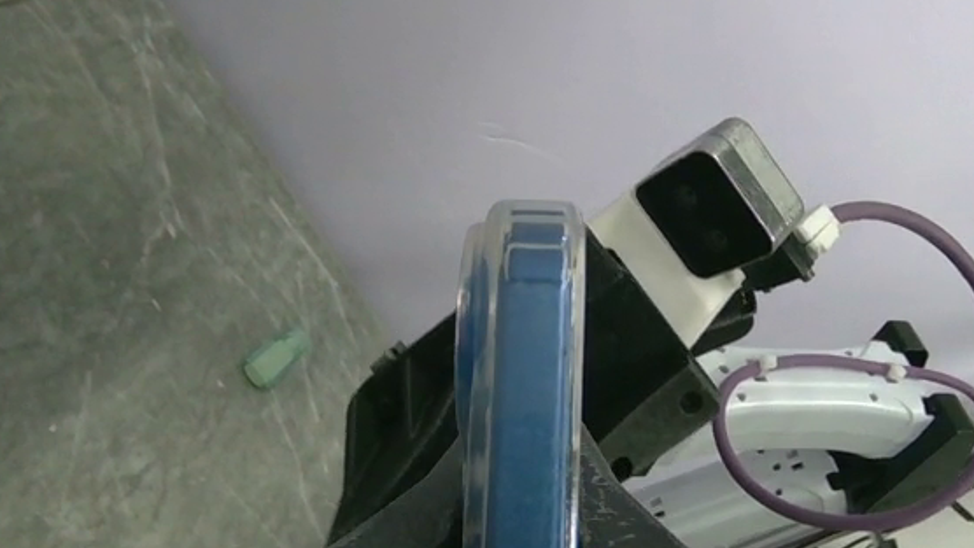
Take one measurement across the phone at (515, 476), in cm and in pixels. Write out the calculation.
Physical size ≈ 1.2 cm
Edges: (464, 476), (579, 478)
Size in the image = sqrt((579 - 464)^2 + (478 - 476)^2) = 115 px
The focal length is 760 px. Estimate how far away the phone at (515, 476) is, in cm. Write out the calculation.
Distance = focal length * physical size / size in the image = 760 * 1.2 / 115 = 7.9 cm
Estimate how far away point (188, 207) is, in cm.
58.1
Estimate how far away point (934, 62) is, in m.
0.726
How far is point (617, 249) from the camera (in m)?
0.266
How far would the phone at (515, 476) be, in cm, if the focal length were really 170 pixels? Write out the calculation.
Distance = focal length * physical size / size in the image = 170 * 1.2 / 115 = 1.8 cm
